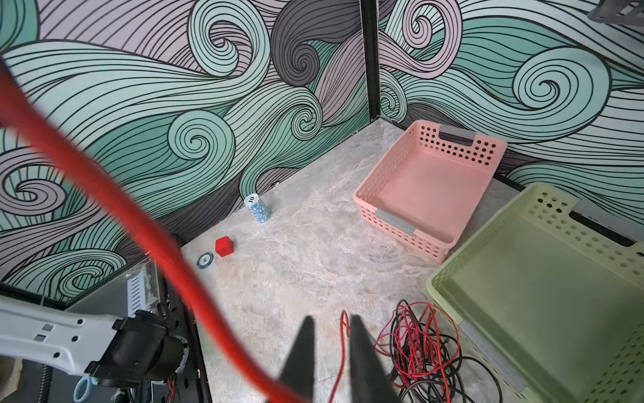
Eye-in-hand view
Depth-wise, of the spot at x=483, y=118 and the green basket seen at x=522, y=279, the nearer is the green basket seen at x=522, y=279.
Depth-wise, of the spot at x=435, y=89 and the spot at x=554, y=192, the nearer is the spot at x=554, y=192.
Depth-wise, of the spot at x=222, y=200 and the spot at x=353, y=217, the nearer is the spot at x=353, y=217.
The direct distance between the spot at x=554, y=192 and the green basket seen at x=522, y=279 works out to 15.2 cm.
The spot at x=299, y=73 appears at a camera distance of 60.6 cm.
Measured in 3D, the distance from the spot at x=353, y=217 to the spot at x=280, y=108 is 34.7 cm.
